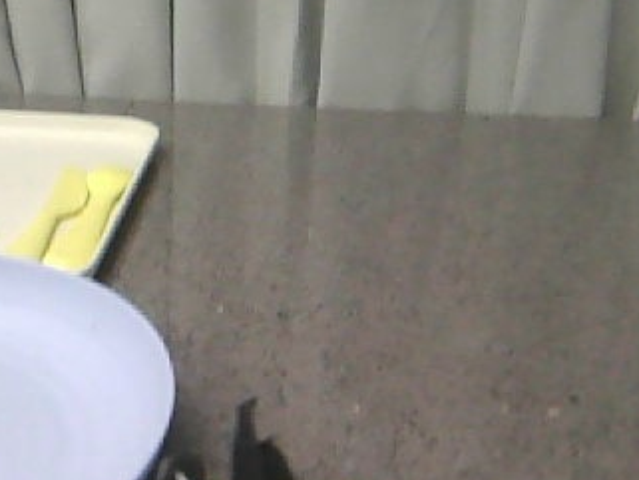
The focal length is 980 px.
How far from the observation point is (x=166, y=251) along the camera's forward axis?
494 millimetres

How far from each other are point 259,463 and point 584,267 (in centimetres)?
42.5

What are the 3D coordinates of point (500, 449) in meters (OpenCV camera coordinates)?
(0.063, 0.074, 0.355)

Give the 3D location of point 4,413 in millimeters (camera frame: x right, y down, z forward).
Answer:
(-113, 62, 343)

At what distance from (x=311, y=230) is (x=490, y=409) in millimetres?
184

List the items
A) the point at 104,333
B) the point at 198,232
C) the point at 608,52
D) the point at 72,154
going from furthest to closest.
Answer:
1. the point at 608,52
2. the point at 72,154
3. the point at 198,232
4. the point at 104,333

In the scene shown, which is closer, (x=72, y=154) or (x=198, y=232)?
(x=198, y=232)

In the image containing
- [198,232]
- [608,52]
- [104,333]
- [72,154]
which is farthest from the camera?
[608,52]

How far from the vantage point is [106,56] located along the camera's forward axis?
0.76 metres

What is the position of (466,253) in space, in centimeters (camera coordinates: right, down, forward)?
(7.5, 0.7, 51.6)

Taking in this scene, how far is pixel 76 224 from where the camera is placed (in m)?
0.50

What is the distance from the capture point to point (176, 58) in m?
0.76

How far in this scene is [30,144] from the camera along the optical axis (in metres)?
0.64

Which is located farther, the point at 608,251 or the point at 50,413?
the point at 608,251

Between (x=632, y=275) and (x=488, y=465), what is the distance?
19.5cm

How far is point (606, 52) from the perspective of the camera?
2.466ft

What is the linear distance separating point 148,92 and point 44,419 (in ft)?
1.54

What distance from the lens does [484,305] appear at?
1.510 ft

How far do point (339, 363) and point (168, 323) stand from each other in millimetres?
78

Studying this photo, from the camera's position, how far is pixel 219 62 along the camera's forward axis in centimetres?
76.0

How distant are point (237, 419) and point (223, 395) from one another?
1.24 inches

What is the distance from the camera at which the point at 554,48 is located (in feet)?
2.45
